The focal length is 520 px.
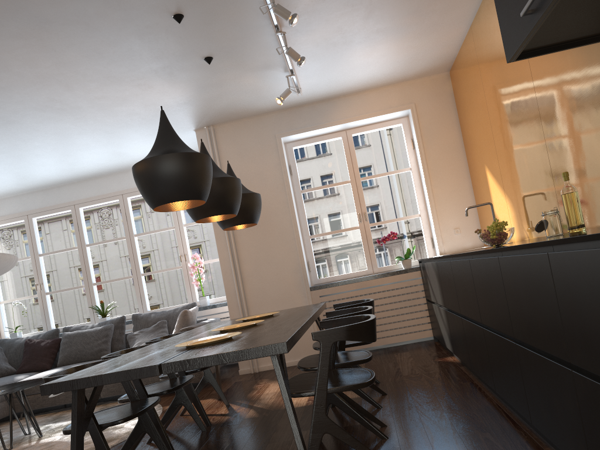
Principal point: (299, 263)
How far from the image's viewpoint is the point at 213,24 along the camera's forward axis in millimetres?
3647

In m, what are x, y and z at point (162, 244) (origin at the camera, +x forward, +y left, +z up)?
(62.12, 16.47, 2.39)

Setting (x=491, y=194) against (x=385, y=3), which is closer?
(x=385, y=3)

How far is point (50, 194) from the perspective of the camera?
7034mm

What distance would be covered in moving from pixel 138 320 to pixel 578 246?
5.48m

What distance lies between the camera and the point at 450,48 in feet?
16.0

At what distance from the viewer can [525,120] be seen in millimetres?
3640

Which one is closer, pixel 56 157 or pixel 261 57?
pixel 261 57

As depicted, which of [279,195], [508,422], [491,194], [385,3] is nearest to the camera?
[508,422]

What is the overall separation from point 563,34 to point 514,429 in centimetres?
184

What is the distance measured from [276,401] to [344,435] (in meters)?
1.85

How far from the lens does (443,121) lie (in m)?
5.52

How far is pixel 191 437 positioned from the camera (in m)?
3.51

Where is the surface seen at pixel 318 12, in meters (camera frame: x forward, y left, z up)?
(3.74, -0.13, 1.82)

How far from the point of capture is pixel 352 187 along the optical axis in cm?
586

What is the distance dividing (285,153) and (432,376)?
10.1 ft

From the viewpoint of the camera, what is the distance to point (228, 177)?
3.28 meters

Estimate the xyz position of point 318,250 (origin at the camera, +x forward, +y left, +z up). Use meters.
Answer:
(57.01, -2.03, 1.48)

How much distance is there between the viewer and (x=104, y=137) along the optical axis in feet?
18.1

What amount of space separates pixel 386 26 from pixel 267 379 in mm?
3362

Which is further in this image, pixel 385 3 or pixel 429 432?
pixel 385 3

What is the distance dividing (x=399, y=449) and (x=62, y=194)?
20.0 ft

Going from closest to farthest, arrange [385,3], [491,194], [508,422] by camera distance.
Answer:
[508,422]
[385,3]
[491,194]
